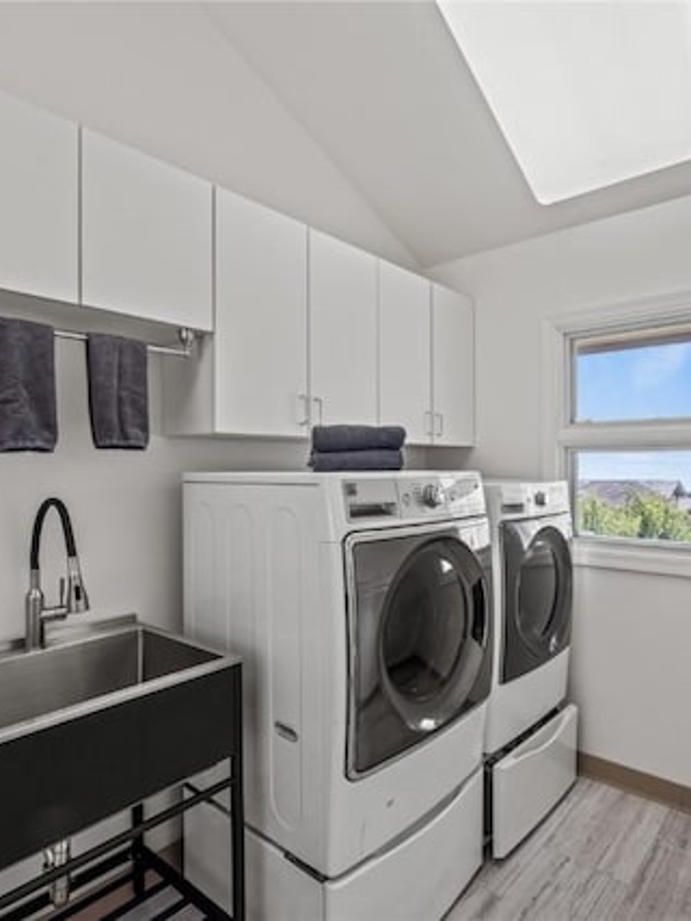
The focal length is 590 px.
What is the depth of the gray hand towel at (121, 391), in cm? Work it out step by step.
Edges: (116, 335), (119, 449)
Physical size ~ 31.2 cm
Apparent size = sqrt((119 - 116)**2 + (449 - 335)**2) = 114 px
Depth = focal length * physical size / apparent size = 590 * 31.2 / 114 = 161.5 cm
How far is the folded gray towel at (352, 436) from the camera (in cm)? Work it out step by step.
Edges: (310, 438), (406, 438)
Physical size ~ 29.0 cm
Apparent size = 406 - 310 = 96 px
Depth = focal length * physical size / apparent size = 590 * 29.0 / 96 = 178.2 cm
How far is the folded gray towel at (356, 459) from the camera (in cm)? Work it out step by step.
Edges: (308, 461), (404, 460)
Physical size ~ 29.0 cm
Apparent size = sqrt((404 - 308)**2 + (461 - 460)**2) = 96 px
Depth = focal length * physical size / apparent size = 590 * 29.0 / 96 = 178.2 cm
